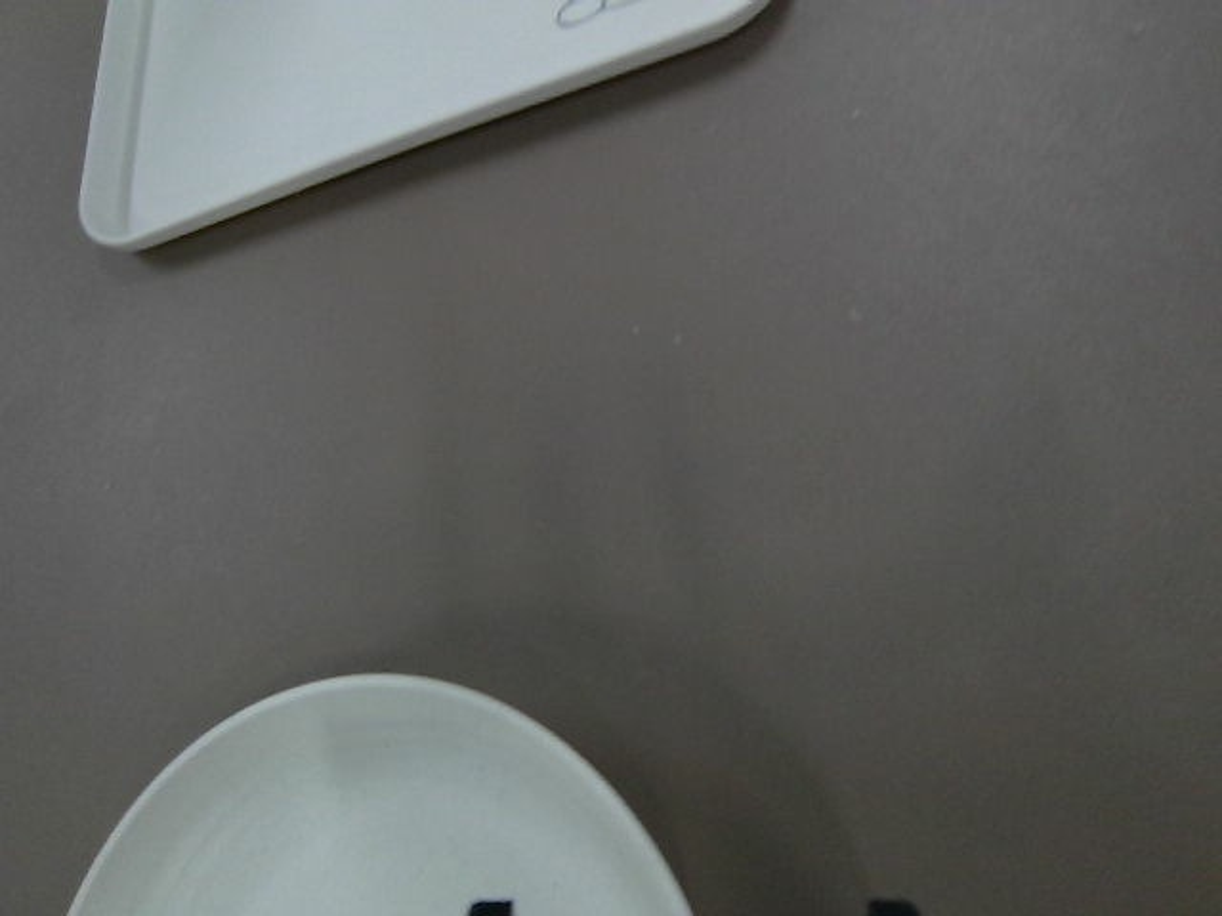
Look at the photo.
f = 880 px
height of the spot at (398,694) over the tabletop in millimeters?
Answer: 19 mm
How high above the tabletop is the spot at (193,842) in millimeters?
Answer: 17 mm
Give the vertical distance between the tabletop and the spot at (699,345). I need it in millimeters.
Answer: 0 mm
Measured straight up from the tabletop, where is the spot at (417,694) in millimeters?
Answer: 19 mm
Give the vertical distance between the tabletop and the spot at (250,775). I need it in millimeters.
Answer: 17 mm
